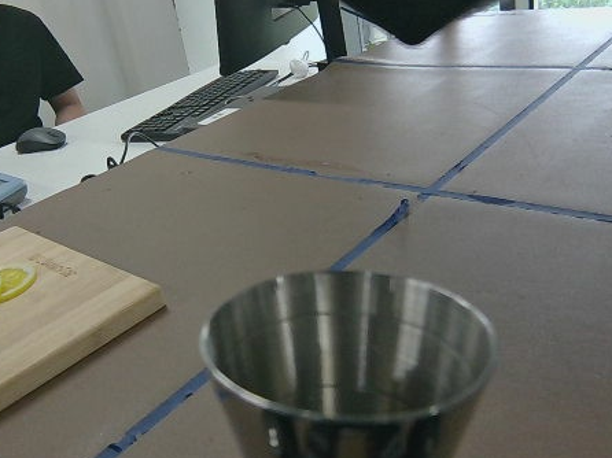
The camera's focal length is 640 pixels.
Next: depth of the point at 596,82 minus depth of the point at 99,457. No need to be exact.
43 cm
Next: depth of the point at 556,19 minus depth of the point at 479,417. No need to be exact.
79 cm
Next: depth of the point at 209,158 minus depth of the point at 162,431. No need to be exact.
40 cm
